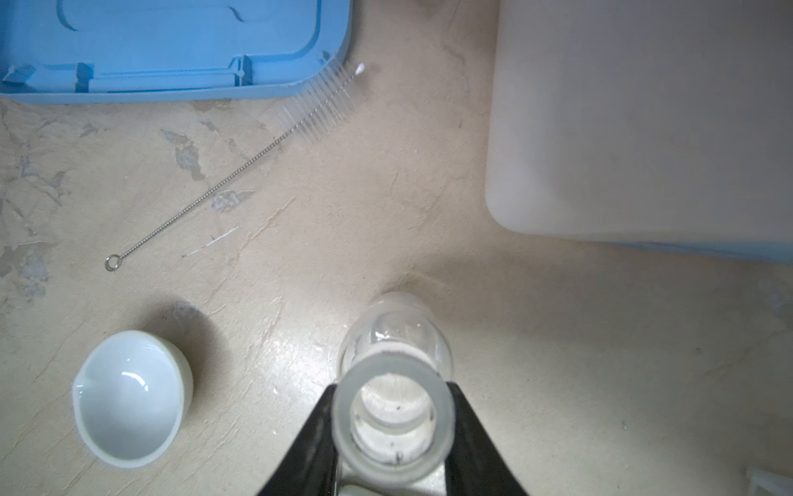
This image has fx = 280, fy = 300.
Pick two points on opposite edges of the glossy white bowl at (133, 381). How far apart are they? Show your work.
True size: about 6.7 cm
Edge pixels: (100, 459), (158, 337)
Size in the image = sqrt((158 - 100)^2 + (459 - 337)^2) = 135 px
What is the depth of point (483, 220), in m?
0.16
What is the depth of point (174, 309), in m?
0.17
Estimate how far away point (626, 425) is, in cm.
14.9
